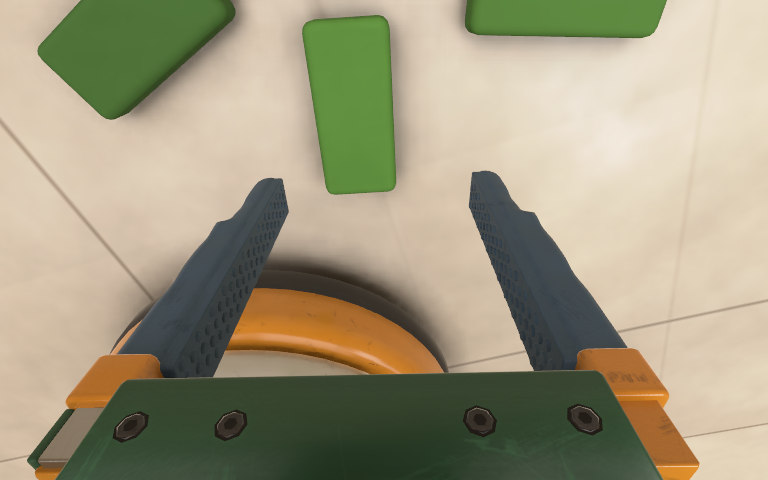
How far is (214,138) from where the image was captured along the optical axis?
0.345m

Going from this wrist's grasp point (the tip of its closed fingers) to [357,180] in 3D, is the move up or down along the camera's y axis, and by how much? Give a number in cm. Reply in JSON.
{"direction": "up", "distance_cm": 3.2}

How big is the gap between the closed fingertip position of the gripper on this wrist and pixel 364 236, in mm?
240

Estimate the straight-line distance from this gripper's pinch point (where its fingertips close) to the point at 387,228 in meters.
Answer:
0.234

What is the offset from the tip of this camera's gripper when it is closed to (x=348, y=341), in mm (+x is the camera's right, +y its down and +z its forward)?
(-30, 114, 178)

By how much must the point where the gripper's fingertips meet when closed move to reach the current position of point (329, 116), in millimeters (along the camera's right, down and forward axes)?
(-41, -79, 138)

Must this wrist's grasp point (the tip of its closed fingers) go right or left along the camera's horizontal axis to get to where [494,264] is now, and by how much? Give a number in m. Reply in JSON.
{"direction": "right", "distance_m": 0.040}

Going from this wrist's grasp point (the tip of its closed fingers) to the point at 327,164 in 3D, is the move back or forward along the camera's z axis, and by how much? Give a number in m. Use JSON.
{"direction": "forward", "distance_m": 0.161}

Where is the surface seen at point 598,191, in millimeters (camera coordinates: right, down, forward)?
(217, -49, 382)

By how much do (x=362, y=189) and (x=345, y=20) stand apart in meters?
0.132

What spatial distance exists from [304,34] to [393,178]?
0.132 meters

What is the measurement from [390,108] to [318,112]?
0.191 ft

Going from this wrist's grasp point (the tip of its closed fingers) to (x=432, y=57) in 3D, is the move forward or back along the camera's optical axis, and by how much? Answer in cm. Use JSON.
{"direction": "forward", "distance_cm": 14.5}

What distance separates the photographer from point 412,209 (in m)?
0.389

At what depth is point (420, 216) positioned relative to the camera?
394 mm

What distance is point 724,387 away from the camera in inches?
22.10

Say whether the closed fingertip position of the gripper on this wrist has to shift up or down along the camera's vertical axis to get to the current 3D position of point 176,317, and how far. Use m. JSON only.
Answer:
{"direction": "down", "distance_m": 0.040}

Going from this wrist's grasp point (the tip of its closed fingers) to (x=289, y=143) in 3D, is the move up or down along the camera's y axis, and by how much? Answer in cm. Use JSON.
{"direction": "up", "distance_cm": 6.8}

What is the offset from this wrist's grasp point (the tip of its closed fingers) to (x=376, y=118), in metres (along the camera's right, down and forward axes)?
(-0.003, -0.078, 0.140)

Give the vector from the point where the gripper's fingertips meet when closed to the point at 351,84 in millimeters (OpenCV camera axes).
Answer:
(-22, -99, 125)
